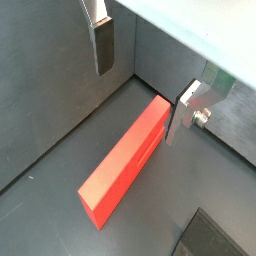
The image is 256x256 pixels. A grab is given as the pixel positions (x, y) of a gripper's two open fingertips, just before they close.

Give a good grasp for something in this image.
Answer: [[110, 140], [153, 177]]

